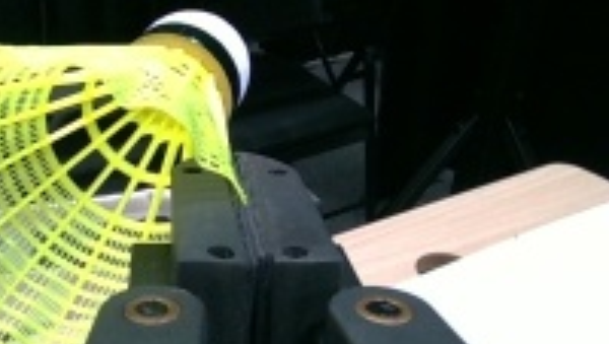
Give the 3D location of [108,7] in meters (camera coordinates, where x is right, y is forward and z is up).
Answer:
(-0.513, 1.685, 0.430)

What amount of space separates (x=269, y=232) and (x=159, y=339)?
0.028 m

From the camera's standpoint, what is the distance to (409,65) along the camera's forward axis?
60.07 inches

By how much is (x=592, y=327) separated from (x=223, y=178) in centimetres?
44.8

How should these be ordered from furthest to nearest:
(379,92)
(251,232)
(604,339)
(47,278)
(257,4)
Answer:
(379,92) → (257,4) → (604,339) → (47,278) → (251,232)

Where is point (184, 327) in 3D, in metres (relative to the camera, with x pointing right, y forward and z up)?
(-0.013, 0.071, -0.017)

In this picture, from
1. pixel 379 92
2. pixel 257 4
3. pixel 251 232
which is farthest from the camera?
pixel 379 92

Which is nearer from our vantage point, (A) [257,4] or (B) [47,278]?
(B) [47,278]

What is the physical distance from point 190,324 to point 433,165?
5.271 ft

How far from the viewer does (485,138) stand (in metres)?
1.628

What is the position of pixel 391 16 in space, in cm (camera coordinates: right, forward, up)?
(16.4, 139.5, 31.0)

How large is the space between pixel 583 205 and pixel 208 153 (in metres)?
0.621

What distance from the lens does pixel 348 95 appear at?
4.868ft

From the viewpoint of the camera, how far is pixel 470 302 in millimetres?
504

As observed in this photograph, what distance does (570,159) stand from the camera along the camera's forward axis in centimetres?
151.8

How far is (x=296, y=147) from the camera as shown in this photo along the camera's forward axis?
1280 mm

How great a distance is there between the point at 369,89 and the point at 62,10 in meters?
0.808

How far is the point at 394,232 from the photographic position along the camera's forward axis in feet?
2.015

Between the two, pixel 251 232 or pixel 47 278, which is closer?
pixel 251 232

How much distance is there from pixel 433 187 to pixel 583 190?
101.5 cm

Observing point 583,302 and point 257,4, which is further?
point 257,4

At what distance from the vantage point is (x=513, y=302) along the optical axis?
0.509 meters

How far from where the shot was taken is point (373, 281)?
1.799 ft
